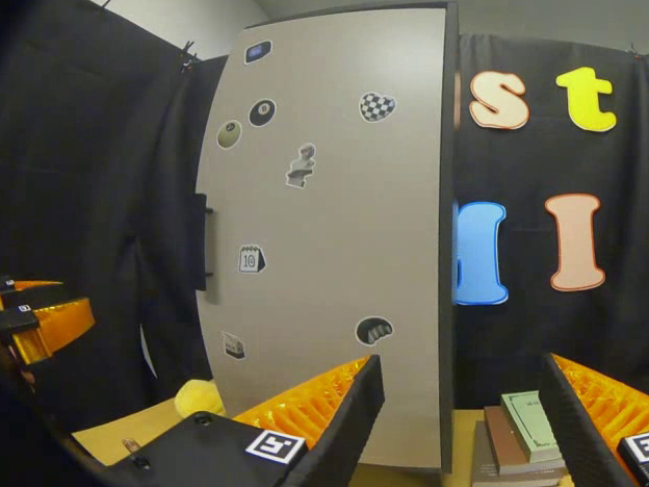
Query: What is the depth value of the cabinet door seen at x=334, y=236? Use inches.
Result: 16.8
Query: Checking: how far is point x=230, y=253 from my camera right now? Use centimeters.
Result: 49.5
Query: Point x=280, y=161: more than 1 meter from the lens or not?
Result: No.
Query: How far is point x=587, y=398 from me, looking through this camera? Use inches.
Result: 3.1
